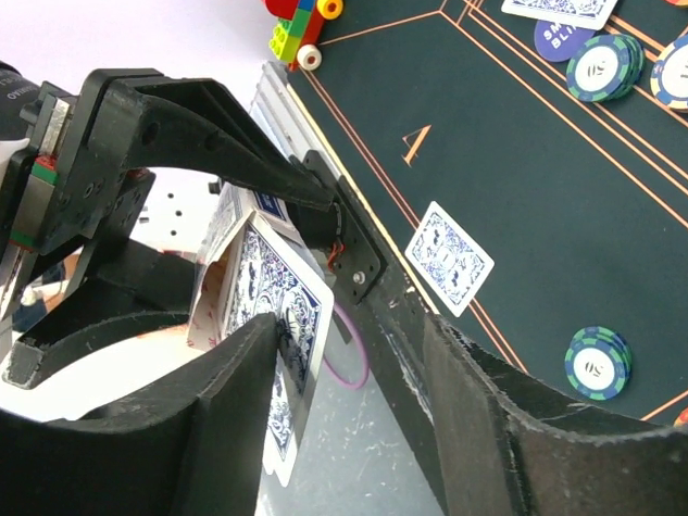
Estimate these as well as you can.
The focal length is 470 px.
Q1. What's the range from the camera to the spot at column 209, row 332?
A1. 0.196 m

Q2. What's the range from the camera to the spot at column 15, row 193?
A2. 0.139 m

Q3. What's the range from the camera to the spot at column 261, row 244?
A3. 0.167 m

